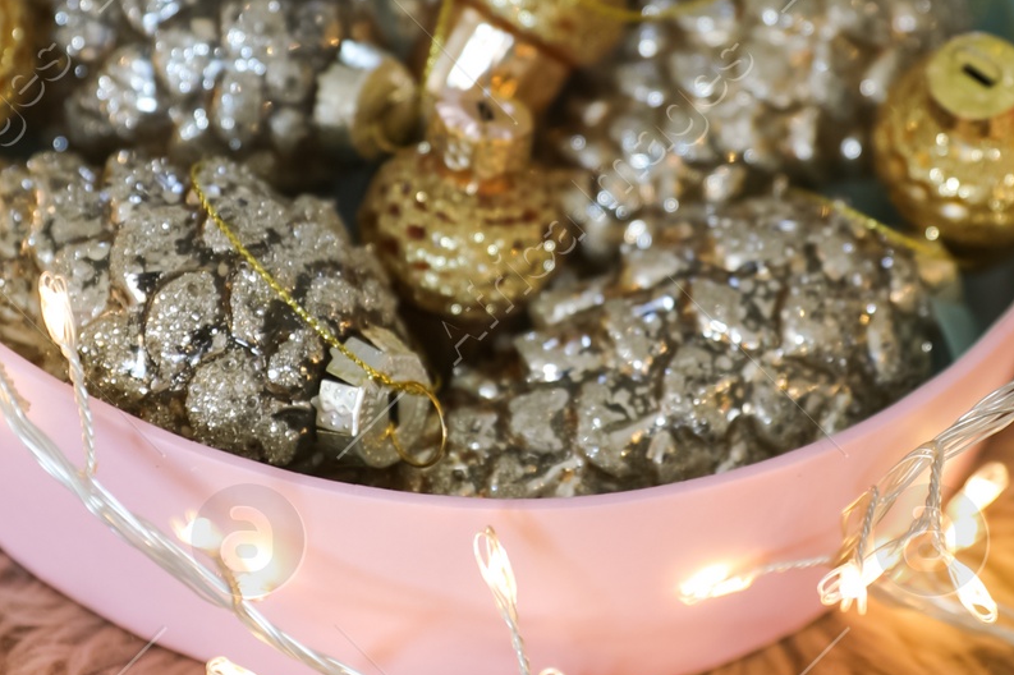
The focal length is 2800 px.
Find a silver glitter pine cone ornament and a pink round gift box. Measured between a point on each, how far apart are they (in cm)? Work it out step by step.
Silver glitter pine cone ornament: at (697, 357), depth ≈ 41.4 cm
Pink round gift box: at (394, 538), depth ≈ 38.2 cm
Gap across the image ≈ 4.8 cm
Depth gap = 41.4 − 38.2 = 3.2 cm
Distance = √(gap across the image² + depth gap²) = √(4.8² + 3.2²) = 5.8 cm
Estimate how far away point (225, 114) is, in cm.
43.4
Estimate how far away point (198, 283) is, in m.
0.399
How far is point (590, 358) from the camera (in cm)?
41.7
